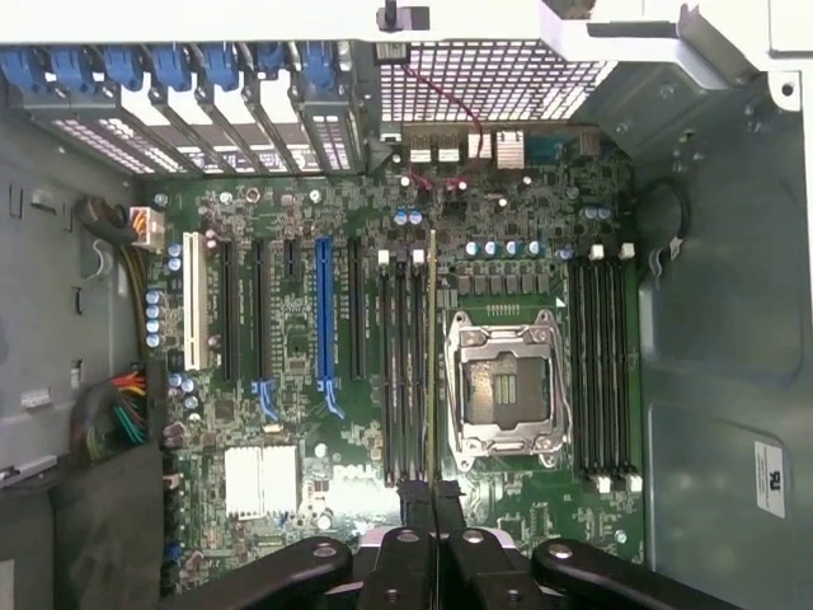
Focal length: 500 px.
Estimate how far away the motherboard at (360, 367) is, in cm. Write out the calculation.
True size ≈ 30.4 cm
Endpoints: (169, 380), (637, 350)
Size in the image = sqrt((637 - 169)^2 + (380 - 350)^2) = 469 px
Distance = focal length * true size / size in the image = 500 * 30.4 / 469 = 32.4 cm
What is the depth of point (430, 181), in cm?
32.8
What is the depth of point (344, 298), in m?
0.33
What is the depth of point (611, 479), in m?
0.32
